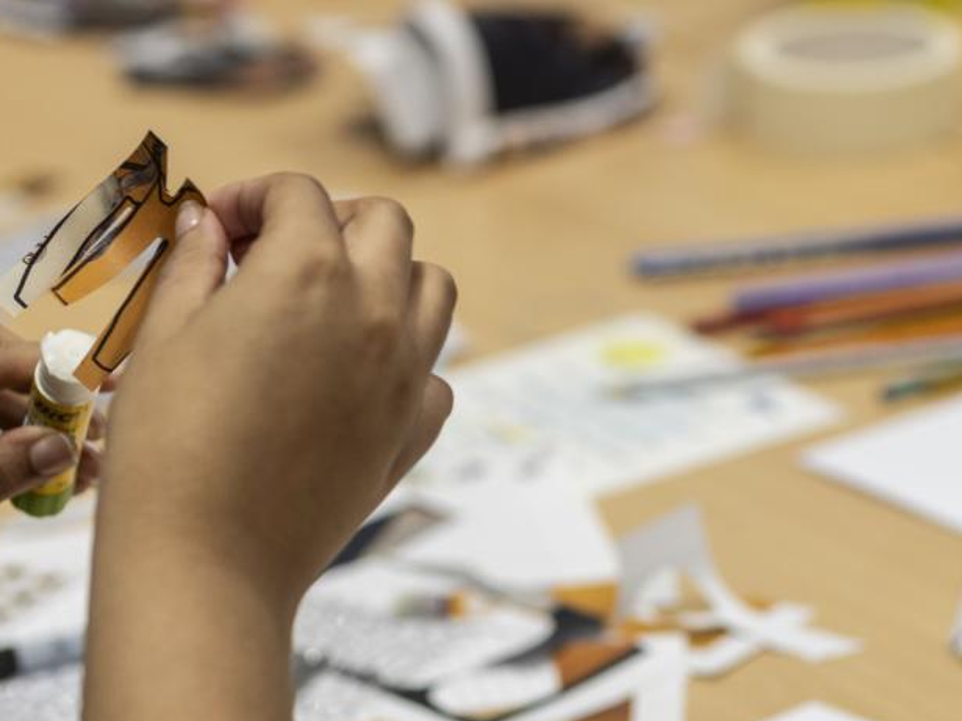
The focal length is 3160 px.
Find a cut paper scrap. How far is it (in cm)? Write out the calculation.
Location: (105, 251)
Edge pixels: (77, 376), (165, 144)
Apparent span = sqrt((165 - 77)**2 + (376 - 144)**2) = 248 px
True span ~ 7.2 cm
Depth = focal length * true span / apparent span = 3160 * 7.2 / 248 = 91.7 cm
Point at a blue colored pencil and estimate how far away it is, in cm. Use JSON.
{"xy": [933, 271], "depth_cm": 136.5}
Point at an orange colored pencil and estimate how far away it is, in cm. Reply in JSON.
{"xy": [959, 322], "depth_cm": 133.0}
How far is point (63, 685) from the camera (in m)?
1.103
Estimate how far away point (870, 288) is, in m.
1.360
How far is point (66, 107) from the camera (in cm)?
165.6
